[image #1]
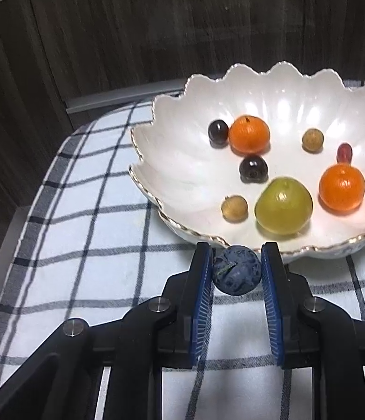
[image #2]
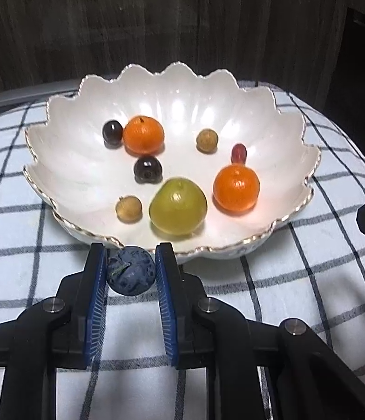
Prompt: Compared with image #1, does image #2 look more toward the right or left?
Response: Right.

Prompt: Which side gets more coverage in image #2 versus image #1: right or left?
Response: Right.

